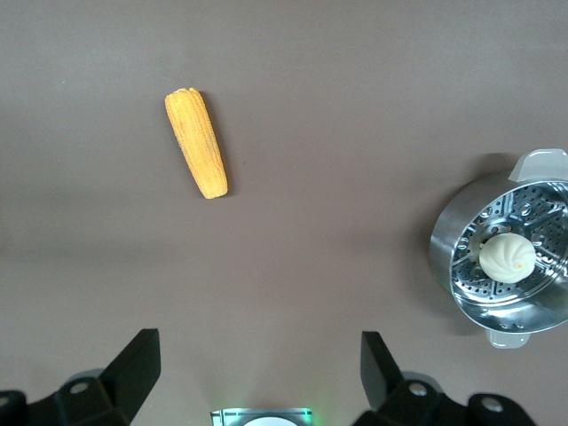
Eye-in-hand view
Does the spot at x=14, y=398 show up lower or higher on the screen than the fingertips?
lower

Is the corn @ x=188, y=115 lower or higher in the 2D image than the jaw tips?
higher

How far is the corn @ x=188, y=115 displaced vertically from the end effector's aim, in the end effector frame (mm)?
155 mm up

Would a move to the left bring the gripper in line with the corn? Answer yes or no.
yes

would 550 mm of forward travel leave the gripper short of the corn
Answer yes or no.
no

